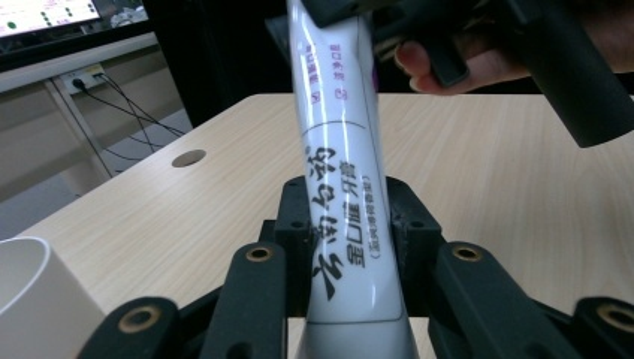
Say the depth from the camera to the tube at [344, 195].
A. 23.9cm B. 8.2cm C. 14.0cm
B
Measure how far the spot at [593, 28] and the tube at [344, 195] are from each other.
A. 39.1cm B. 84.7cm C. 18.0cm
C
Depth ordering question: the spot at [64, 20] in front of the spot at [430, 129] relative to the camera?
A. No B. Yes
A
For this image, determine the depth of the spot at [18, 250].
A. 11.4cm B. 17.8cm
B
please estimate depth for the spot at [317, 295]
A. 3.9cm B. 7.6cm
B
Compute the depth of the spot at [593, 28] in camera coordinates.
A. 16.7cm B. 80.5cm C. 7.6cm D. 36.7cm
A
